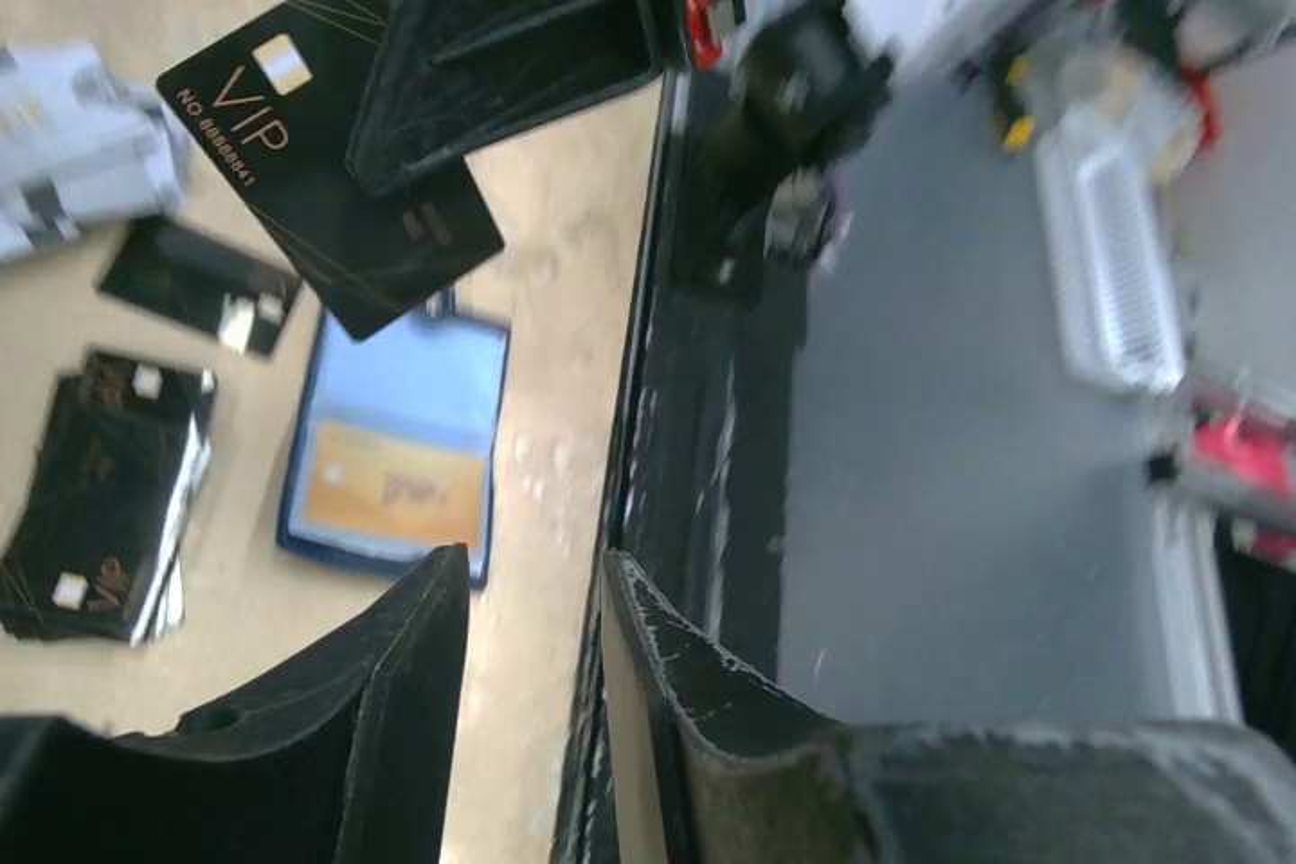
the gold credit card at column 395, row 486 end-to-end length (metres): 0.085
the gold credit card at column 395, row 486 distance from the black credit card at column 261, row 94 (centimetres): 22.7
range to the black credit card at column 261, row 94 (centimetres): 17.6
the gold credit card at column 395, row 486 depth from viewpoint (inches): 14.9
